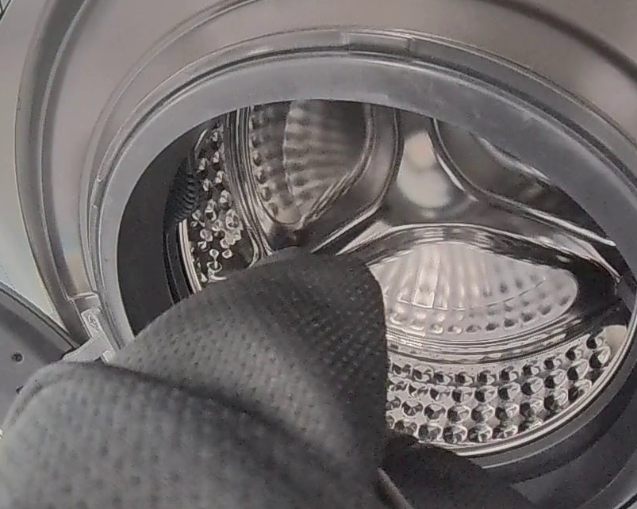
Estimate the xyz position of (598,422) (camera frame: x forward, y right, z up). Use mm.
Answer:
(220, 168, -105)

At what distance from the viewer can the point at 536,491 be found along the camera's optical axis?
23.4 cm

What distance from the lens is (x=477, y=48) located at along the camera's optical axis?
108 millimetres

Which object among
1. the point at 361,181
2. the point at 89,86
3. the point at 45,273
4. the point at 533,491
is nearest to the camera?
the point at 89,86

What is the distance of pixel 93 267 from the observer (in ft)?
0.802

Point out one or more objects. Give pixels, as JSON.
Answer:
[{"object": "cloth", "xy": [189, 500]}]

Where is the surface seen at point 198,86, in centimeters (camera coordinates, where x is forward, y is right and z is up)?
(14.4, -4.6, 6.4)

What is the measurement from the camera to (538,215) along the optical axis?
406 mm

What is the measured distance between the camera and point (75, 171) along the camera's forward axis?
0.702ft

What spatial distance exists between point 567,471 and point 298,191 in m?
0.410

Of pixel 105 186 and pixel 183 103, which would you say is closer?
pixel 183 103

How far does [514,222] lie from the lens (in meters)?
0.419

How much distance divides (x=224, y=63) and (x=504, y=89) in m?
0.097

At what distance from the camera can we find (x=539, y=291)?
45.5 centimetres

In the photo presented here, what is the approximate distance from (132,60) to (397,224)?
0.369m

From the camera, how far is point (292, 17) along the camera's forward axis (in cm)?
12.4

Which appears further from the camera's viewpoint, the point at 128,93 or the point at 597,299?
the point at 597,299

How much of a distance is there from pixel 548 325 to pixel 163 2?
0.499m
